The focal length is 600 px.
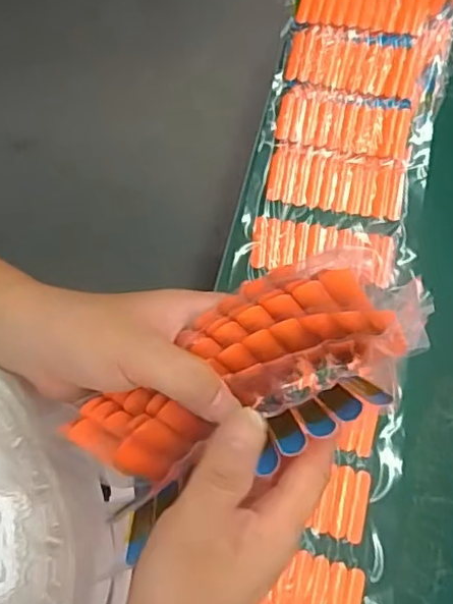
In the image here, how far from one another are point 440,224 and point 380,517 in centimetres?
31.9

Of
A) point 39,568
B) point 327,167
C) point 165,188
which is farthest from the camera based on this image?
point 165,188

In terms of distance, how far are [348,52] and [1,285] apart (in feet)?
1.944

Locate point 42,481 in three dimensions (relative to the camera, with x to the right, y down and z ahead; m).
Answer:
(-0.098, 0.094, 0.320)

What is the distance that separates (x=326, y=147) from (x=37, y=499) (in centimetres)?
55.2

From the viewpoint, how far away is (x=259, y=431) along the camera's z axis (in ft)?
0.877

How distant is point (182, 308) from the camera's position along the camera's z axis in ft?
1.041

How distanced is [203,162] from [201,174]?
0.040 metres

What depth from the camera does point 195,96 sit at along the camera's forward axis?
1.821 meters

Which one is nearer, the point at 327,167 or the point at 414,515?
the point at 414,515

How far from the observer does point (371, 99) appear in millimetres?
732

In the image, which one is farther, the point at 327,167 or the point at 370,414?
the point at 327,167

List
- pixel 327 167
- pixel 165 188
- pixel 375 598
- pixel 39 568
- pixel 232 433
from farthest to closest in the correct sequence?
1. pixel 165 188
2. pixel 327 167
3. pixel 375 598
4. pixel 39 568
5. pixel 232 433

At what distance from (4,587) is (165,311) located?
0.146m

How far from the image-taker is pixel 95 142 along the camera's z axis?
1.965m

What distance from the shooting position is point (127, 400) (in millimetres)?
319

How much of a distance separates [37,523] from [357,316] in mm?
188

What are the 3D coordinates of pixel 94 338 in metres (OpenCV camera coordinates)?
(-0.064, 0.018, 0.289)

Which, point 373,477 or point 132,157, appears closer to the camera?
point 373,477

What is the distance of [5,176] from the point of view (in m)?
2.010

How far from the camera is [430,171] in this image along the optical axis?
713 mm

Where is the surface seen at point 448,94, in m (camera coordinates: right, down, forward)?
(0.276, -0.260, 0.749)

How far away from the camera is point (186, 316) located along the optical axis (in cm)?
31.6
